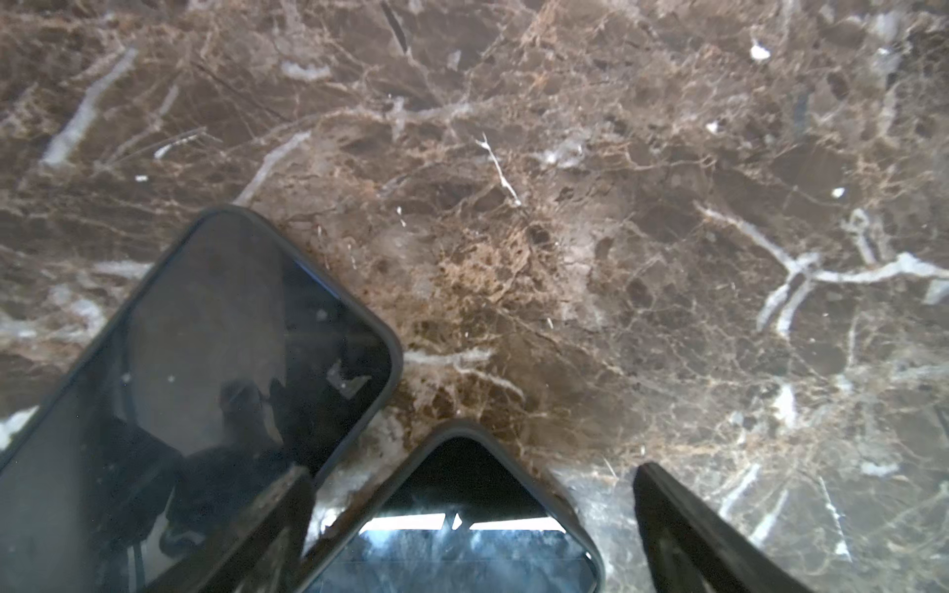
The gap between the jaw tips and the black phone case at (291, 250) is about 82 millimeters.
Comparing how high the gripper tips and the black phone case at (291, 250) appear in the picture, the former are lower.
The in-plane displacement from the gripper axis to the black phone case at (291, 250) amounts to 53 millimeters left and 54 millimeters up.
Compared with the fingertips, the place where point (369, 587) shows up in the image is lower.
